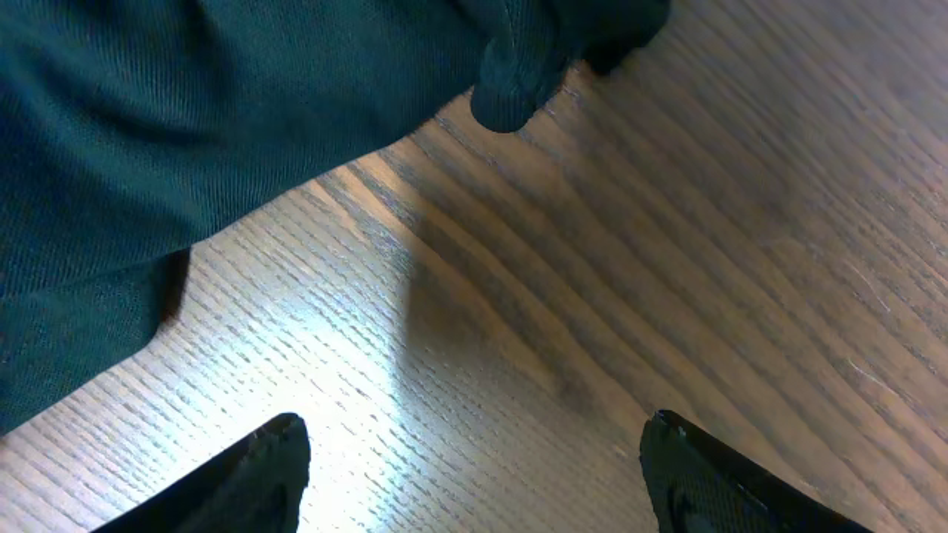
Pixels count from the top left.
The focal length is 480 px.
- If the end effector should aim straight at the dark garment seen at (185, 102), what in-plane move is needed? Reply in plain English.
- For a straight-on approach to the dark garment seen at (185, 102), shift the end effector 7.4 cm left and 5.6 cm up.
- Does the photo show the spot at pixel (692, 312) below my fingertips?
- No.
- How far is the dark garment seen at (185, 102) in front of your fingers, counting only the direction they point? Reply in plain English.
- The approach depth from the fingertips to the dark garment seen at (185, 102) is about 5.8 cm.
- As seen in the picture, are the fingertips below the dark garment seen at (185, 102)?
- Yes.
